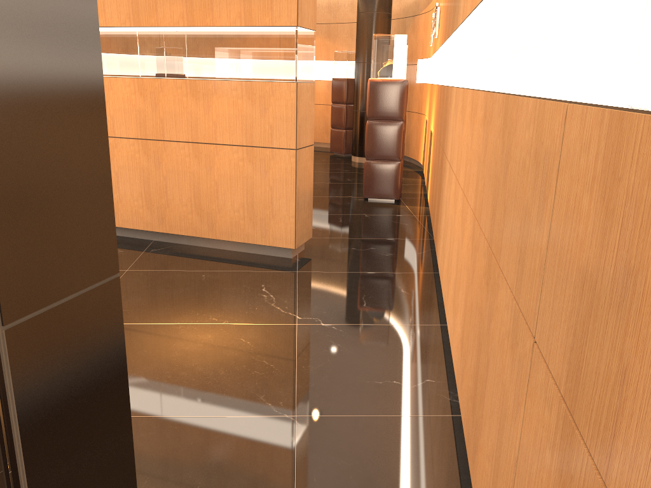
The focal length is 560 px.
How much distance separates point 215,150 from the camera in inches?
186

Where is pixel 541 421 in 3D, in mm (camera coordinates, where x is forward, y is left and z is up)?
(1149, -441, -362)

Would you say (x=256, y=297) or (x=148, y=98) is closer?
(x=256, y=297)

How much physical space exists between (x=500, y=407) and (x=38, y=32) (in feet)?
4.91

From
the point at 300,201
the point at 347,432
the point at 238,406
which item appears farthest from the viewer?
the point at 300,201

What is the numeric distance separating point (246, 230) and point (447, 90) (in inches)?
80.1

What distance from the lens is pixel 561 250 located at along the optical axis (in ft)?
3.57

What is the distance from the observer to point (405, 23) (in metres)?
10.4

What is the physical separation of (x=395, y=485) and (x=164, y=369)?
1.39 m

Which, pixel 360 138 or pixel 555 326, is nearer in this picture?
pixel 555 326

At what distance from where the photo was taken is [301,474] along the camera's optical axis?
219 centimetres

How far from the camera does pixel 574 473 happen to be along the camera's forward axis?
93 cm

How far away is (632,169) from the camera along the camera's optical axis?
2.54ft

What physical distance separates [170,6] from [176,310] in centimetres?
249

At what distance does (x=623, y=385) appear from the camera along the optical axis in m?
0.76

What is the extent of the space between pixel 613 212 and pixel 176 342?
2.80 meters

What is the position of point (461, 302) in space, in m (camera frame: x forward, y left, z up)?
(2.67, -0.65, -0.28)

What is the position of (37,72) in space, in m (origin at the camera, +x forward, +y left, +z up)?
(1.25, 0.64, 0.38)

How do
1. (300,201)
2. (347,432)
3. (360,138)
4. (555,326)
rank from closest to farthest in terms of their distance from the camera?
1. (555,326)
2. (347,432)
3. (300,201)
4. (360,138)

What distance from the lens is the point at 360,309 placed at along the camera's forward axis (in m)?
3.79

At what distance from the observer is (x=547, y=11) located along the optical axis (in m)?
1.36

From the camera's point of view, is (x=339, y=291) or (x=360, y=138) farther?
(x=360, y=138)

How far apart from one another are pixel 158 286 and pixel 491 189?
282 cm
